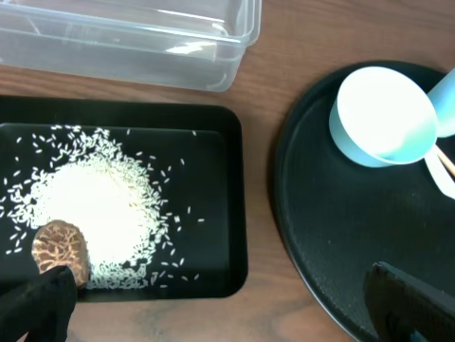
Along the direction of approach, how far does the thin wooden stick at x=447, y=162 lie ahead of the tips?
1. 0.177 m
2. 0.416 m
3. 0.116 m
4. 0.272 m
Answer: 4.
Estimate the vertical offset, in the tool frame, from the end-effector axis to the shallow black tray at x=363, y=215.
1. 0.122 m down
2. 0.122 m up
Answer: 1.
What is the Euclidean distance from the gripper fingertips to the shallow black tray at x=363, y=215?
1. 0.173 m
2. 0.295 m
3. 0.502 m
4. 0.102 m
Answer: 2.
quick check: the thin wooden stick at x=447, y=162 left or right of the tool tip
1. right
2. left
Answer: 1.
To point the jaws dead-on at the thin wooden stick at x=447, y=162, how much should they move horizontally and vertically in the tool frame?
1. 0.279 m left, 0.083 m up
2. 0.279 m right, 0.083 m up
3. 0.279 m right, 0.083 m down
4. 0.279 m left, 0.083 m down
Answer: 3.
